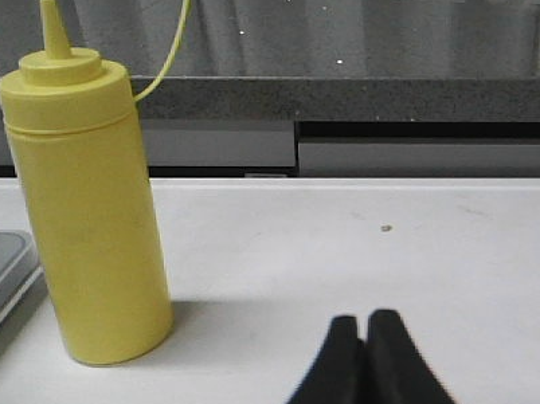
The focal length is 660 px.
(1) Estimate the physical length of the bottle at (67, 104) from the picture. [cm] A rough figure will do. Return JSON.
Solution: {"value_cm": 19}
